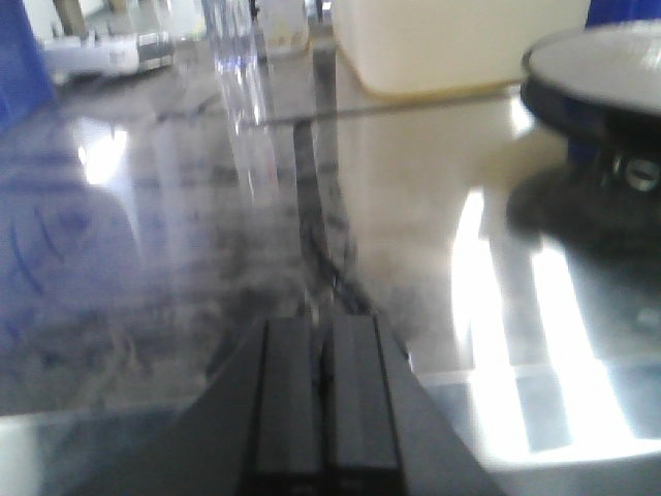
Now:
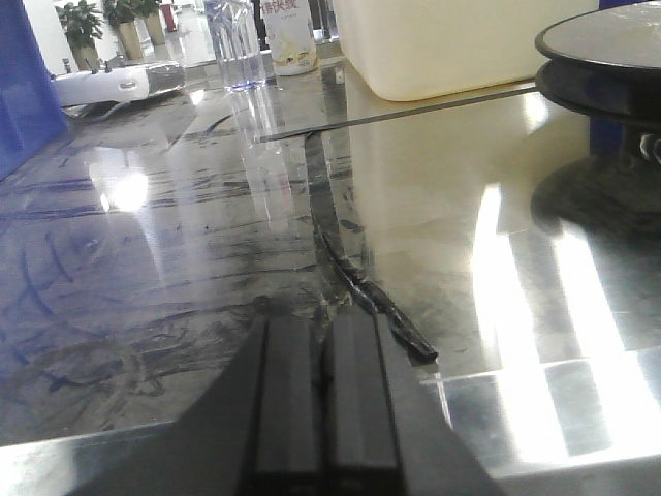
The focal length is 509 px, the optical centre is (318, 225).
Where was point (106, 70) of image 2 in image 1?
[96, 38]
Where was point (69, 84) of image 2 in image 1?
[58, 52]
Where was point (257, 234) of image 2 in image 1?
[243, 224]
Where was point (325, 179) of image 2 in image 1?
[313, 171]
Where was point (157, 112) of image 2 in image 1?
[145, 85]
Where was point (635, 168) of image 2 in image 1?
[605, 186]
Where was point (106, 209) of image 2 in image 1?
[94, 187]
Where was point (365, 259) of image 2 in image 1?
[347, 257]
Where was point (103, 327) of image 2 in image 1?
[93, 307]
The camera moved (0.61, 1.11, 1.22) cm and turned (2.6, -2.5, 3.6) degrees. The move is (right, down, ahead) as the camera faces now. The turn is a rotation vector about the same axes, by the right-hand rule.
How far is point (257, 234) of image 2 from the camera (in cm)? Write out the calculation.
Same point in image 1: (243, 224)
Lens distortion: small
With the camera's turn undone = (243, 224) rotated by (-2.6, 2.5, -3.6) degrees = (266, 251)
Disparity in y = 251 - 234 = 17 px
Pixels from centre = 251 - 225 = 26 px
Depth = (focal length * move down - pixels from centre * move ahead) / disparity = (509 * 1.11 - 26 * 1.22) / 17 = (564.99 - 31.72) / 17 = 533.27 / 17 = 31.4 cm
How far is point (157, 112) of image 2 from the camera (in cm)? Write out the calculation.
Same point in image 1: (145, 85)
Lens distortion: small
With the camera's turn undone = (145, 85) rotated by (-2.6, 2.5, -3.6) degrees = (164, 121)
Disparity in y = 121 - 112 = 9 px, too small to triangulate
Estimated depth ≈ 65.0 cm
